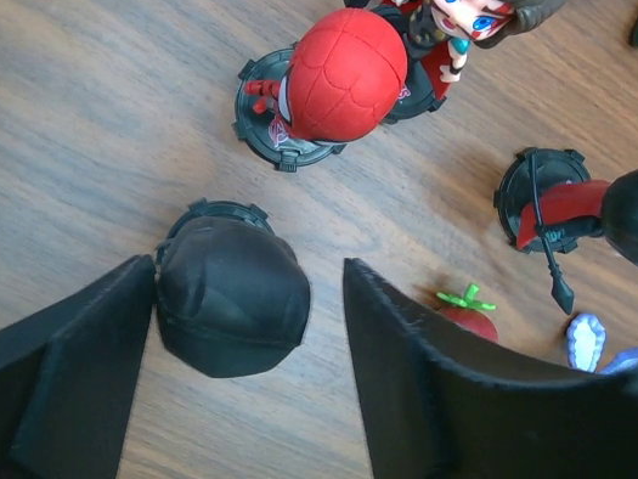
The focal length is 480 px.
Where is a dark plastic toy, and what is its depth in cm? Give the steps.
Position in the image: (235, 296)
Endpoints: (158, 286), (309, 293)
Span in pixels = sqrt((309 - 158)^2 + (293 - 286)^2) = 151 px
Physical span: about 4.3 cm
Depth = focal length * physical span / span in pixels = 480 * 4.3 / 151 = 13.7 cm
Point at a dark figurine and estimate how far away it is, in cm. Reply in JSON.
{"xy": [548, 199], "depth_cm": 22.3}
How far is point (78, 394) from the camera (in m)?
0.089
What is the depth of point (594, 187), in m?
0.206
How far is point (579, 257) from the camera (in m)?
0.255
